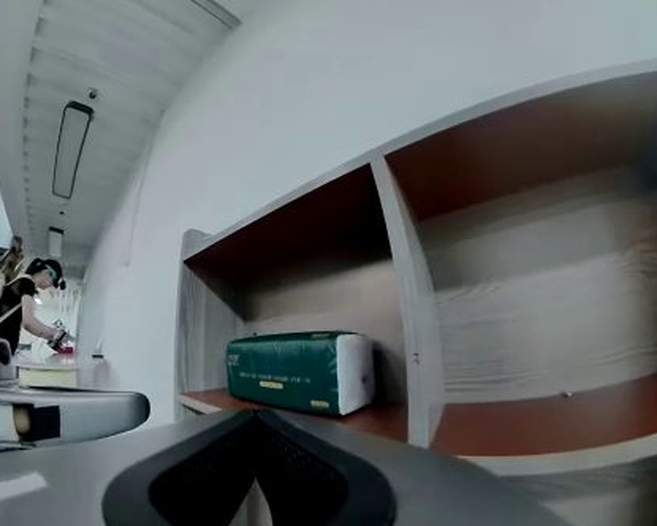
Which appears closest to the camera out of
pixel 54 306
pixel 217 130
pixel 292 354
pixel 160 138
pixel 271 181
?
pixel 292 354

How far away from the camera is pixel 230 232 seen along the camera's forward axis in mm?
272

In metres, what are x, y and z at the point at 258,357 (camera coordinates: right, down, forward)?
(-0.074, 0.105, 0.243)

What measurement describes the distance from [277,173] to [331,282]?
266 millimetres

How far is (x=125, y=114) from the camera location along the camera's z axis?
1347 mm

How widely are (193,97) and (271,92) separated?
84.8 centimetres

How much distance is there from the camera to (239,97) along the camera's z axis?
0.687 meters

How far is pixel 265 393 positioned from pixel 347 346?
10.4 cm

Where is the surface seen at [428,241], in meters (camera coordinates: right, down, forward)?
(0.119, -0.026, 0.290)

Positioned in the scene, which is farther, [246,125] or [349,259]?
[246,125]

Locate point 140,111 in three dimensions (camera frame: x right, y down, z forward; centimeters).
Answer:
(-139.1, -128.8, 138.4)

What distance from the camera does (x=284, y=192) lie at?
442 mm

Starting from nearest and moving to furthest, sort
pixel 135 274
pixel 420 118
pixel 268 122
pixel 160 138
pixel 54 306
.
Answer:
pixel 420 118
pixel 268 122
pixel 135 274
pixel 160 138
pixel 54 306

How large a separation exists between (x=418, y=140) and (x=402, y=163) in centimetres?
2.6

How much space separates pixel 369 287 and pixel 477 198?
161 mm

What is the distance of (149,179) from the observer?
1.099 meters

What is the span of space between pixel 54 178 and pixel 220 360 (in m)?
2.458

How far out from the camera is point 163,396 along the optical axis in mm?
521

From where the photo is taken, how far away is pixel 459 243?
27.2cm

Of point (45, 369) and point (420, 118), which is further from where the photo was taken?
point (45, 369)

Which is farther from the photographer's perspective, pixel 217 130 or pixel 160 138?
pixel 160 138

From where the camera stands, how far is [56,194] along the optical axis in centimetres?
130.8

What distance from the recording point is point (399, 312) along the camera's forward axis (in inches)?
11.14
